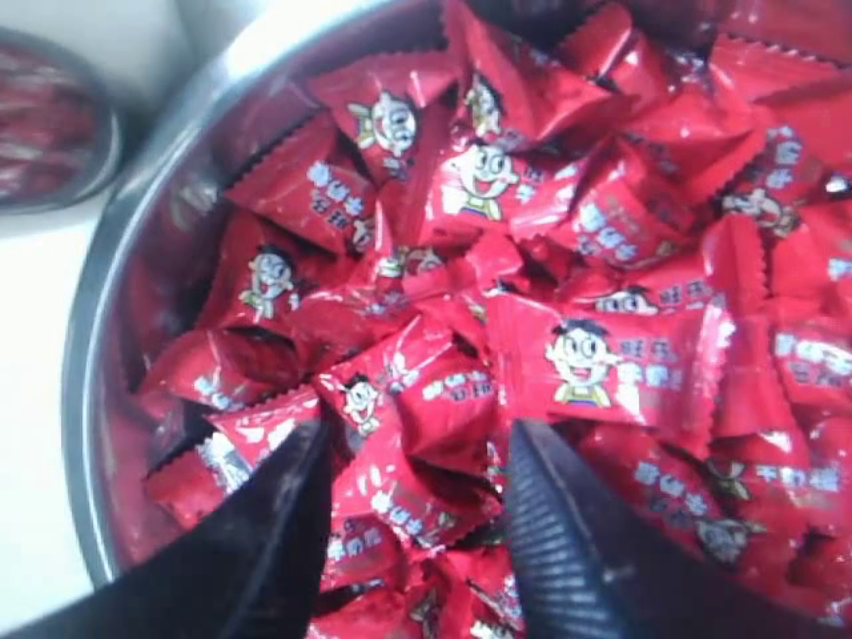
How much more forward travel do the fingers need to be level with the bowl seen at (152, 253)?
~3.5 cm
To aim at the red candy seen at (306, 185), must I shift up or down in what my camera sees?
up
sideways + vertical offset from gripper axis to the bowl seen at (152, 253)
left 5.8 cm, up 3.0 cm
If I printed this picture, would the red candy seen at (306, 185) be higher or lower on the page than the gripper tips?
higher
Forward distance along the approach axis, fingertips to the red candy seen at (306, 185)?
~3.8 cm
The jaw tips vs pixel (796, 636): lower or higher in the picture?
higher
